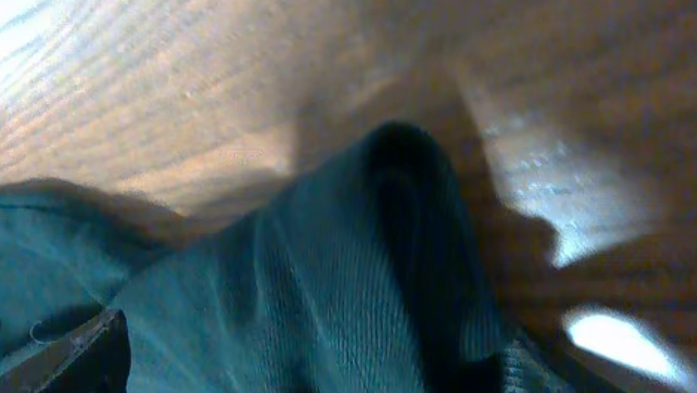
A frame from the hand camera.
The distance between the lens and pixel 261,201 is 130 millimetres.
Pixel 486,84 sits 87 millimetres from the camera.
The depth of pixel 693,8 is 69 millimetres.
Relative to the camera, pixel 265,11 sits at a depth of 110 millimetres.
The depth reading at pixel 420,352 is 81 millimetres.
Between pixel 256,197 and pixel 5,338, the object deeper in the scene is pixel 5,338.
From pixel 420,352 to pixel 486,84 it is 48 millimetres.
